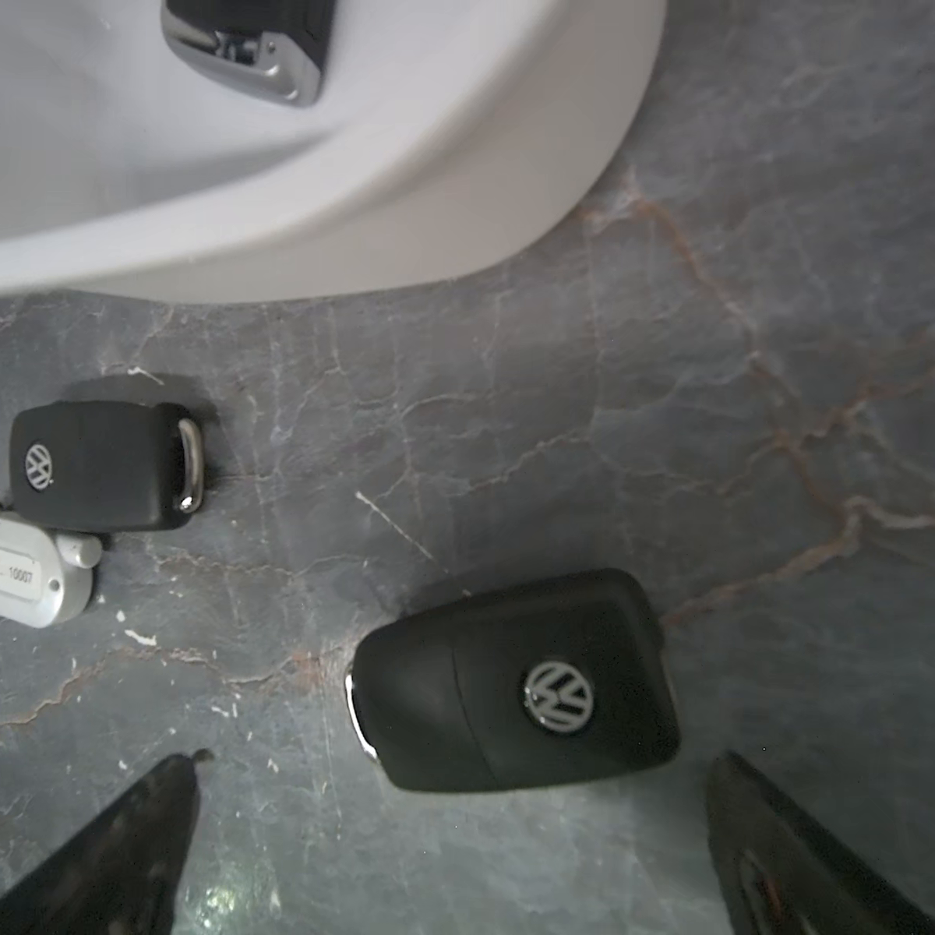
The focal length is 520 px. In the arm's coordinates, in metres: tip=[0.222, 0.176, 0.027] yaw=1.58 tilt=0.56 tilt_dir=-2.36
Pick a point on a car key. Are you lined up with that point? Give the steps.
Car key: pixel (520, 689)
Spot straight below the gripper: (469, 745)
Error right in the picture ≈ 0.010 m
Error up in the picture ≈ 0.013 m
Picture right, in the arm's axes = (cos(yaw), sin(yaw)) = (cos(1.58), sin(1.58)) = (-0.009, 1.000)
Picture up, in the arm's axes = (-sin(yaw), cos(yaw)) = (-1.000, -0.009)
Move = error right * picture right + error up * picture up = 0.010 * (-0.009, 1.000) + 0.013 * (-1.000, -0.009) = (-0.013, 0.010) m
Goal = tip + move = (0.222, 0.176) + (-0.013, 0.010) = (0.209, 0.186) m
Distance to move = sqrt((-0.013)^2 + 0.010^2) = 0.016 m
Lined up (within 0.02 m)? 0.016 < 0.02, so yes
